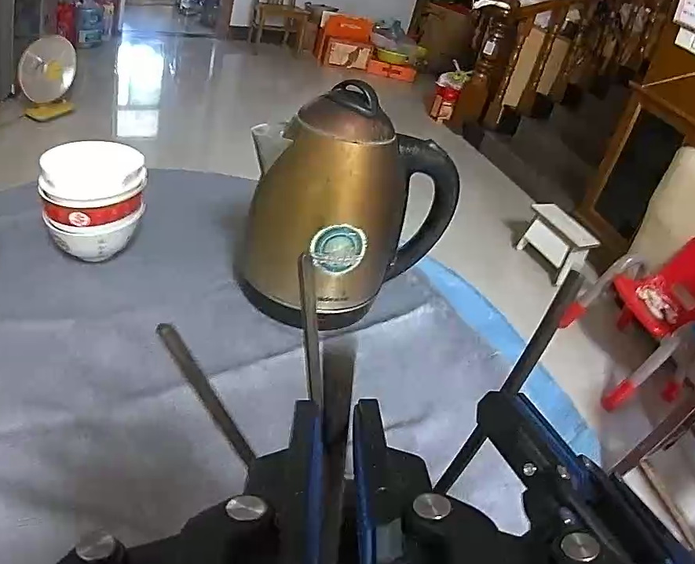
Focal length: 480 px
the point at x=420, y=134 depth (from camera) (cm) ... 290
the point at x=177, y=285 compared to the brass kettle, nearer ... brass kettle
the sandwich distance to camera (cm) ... not visible
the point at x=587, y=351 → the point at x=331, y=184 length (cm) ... 150
